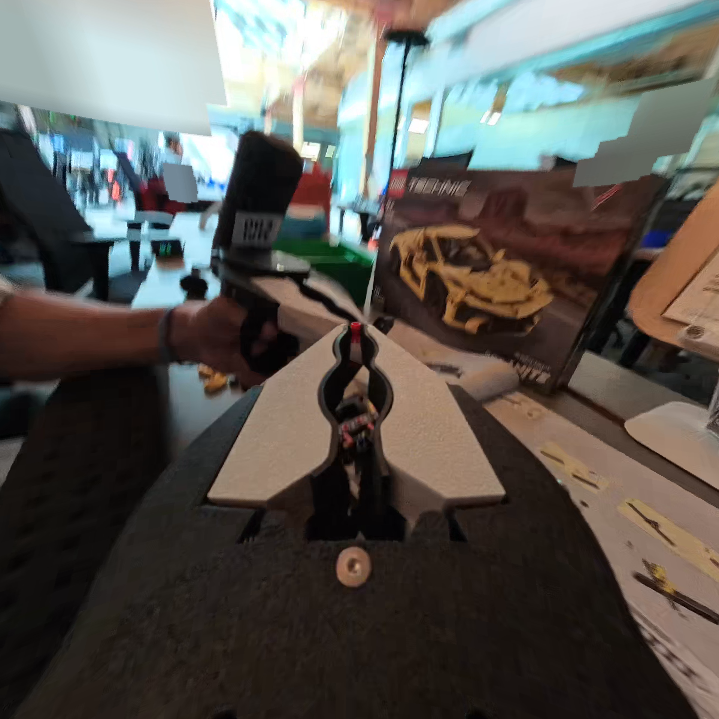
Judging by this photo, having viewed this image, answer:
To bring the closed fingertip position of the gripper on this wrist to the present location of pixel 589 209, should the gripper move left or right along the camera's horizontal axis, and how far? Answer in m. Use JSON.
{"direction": "right", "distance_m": 0.252}

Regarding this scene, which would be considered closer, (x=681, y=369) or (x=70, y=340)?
(x=70, y=340)

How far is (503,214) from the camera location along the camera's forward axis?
0.400 metres

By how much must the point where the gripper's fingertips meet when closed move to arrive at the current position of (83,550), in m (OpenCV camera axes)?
(-0.166, 0.130, 0.030)

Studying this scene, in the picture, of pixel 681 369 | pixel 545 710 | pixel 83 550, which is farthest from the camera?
pixel 681 369

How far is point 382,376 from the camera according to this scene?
0.100 m

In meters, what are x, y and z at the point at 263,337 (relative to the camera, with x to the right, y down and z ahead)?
(-0.065, -0.015, 0.204)

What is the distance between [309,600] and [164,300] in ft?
2.263

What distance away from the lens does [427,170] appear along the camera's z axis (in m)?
0.479

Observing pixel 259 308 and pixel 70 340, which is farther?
pixel 70 340

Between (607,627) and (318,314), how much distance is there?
0.532 ft

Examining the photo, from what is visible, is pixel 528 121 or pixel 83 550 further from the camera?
pixel 528 121

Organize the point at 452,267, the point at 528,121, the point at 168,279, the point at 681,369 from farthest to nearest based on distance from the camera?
the point at 528,121
the point at 681,369
the point at 168,279
the point at 452,267

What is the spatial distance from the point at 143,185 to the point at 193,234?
2.174 m

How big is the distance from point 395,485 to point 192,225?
1.628 metres

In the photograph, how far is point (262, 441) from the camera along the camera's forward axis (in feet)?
0.252

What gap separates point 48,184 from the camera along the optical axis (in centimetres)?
113.5

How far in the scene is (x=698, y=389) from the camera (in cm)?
176.0

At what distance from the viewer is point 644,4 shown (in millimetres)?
2774

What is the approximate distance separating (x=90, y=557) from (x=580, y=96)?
525.1 centimetres

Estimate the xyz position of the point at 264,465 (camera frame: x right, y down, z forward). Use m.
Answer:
(-0.022, 0.025, 0.071)

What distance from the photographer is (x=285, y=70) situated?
16.031 feet

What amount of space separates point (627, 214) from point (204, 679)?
0.439m

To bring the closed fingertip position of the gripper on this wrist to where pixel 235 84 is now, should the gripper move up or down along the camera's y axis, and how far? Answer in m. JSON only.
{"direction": "up", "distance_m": 4.291}

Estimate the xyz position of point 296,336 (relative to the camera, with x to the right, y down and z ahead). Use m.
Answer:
(-0.038, -0.014, 0.184)

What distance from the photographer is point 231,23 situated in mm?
4354

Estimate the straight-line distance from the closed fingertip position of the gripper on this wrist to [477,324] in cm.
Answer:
36.4
